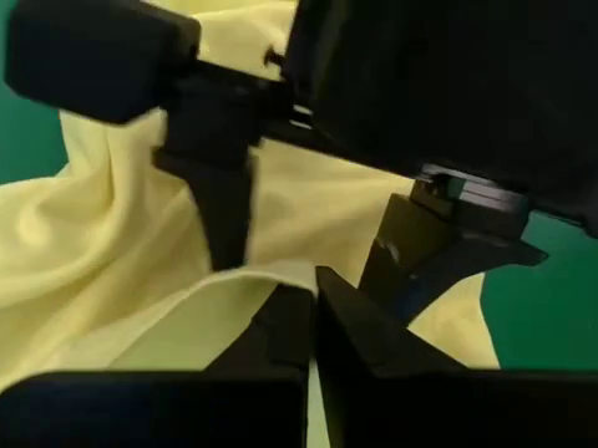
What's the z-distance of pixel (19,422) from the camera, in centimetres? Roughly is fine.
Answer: 3
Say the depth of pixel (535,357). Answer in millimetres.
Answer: 230
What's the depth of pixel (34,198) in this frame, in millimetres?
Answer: 161
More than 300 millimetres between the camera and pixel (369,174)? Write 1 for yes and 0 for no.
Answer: 0
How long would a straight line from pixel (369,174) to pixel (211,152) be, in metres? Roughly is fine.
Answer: 0.13
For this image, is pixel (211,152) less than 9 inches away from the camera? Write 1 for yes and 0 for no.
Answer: 1
